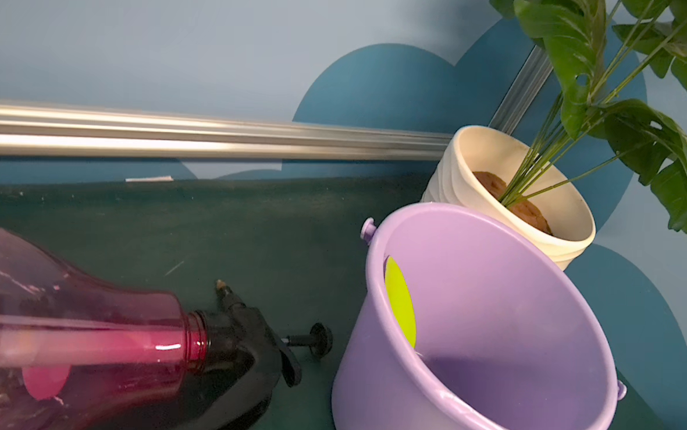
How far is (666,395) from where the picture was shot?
0.53 m

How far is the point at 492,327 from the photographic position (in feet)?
1.22

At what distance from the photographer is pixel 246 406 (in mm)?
261

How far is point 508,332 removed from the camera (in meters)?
0.36

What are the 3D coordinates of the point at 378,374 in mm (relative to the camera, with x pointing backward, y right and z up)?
(-249, 23, -101)

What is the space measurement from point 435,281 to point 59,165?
0.39 m

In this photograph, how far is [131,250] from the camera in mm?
413

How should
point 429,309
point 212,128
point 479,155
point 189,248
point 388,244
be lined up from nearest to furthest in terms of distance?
point 388,244, point 429,309, point 189,248, point 212,128, point 479,155

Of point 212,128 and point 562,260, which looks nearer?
point 562,260

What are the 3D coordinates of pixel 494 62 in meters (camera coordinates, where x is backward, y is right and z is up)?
(-0.629, 0.238, 0.215)

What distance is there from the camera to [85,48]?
16.19 inches

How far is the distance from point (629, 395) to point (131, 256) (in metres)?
0.67

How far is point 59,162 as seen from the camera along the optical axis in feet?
1.45

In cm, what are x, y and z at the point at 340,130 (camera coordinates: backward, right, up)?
(-56.0, -0.1, 10.1)

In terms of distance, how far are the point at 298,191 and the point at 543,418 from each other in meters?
0.40

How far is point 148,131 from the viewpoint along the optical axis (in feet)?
1.41

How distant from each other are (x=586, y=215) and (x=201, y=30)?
0.46 m

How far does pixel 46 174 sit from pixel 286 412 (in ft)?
1.07

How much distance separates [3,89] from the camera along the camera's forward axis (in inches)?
15.86

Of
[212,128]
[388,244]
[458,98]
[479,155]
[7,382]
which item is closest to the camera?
[7,382]

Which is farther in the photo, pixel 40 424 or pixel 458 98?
pixel 458 98

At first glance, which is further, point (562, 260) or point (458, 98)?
point (458, 98)

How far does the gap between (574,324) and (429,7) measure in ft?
1.32
